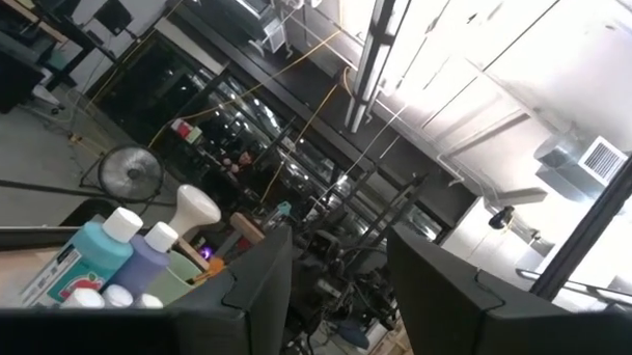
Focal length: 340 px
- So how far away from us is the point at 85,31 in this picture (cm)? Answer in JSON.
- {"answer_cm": 364.7}
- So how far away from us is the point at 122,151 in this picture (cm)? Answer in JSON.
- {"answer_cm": 305.5}
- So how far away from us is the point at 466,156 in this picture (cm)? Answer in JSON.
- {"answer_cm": 402.6}
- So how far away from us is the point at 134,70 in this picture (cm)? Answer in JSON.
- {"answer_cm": 460.6}
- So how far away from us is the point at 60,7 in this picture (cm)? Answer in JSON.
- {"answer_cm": 343.2}
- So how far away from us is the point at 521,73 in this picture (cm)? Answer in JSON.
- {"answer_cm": 252.2}
